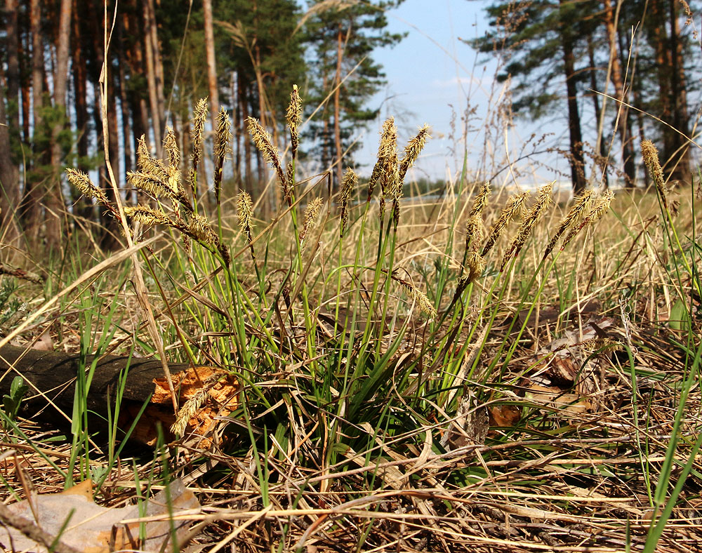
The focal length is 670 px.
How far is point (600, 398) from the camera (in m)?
0.226
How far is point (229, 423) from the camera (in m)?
0.191
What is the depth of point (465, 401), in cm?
19.8
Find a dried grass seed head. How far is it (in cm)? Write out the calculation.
Position in the image: (529, 222)
Edges: (501, 270), (552, 182)
Size in the image = sqrt((552 - 501)^2 + (270 - 182)^2) = 102 px
Actual size ≈ 2.7 cm
Depth = focal length * actual size / size in the image = 670 * 2.7 / 102 = 17.7 cm
